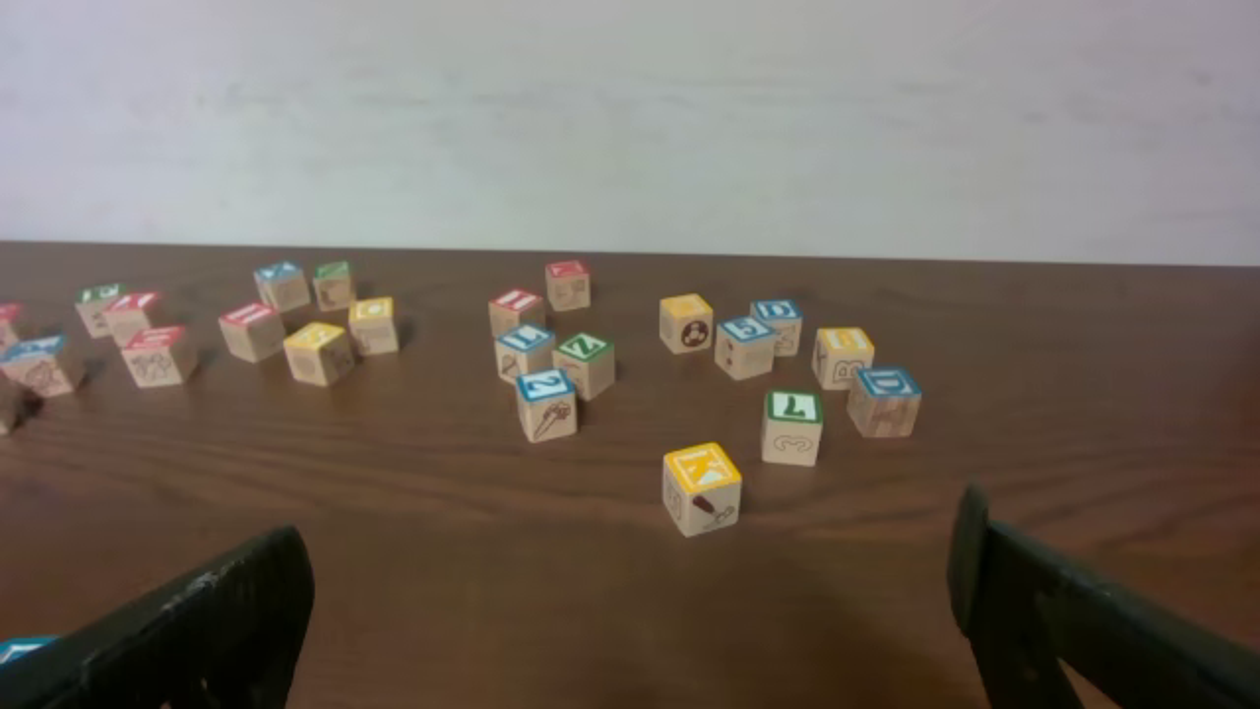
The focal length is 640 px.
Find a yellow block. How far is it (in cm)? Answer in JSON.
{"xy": [703, 481], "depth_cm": 30.5}
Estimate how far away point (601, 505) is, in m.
0.329
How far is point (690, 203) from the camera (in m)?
0.591
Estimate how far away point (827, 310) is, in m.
0.503
